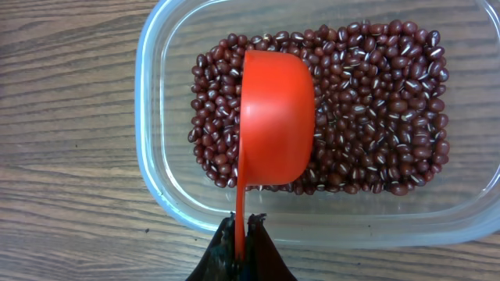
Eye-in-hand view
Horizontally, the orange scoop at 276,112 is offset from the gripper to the right.
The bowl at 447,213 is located 14.1 centimeters from the end effector's fingertips.
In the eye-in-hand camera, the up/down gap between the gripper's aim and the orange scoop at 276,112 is 4.1 centimeters up.
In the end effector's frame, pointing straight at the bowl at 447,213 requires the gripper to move down.
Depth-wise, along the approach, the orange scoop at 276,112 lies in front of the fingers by 1.6 centimeters.
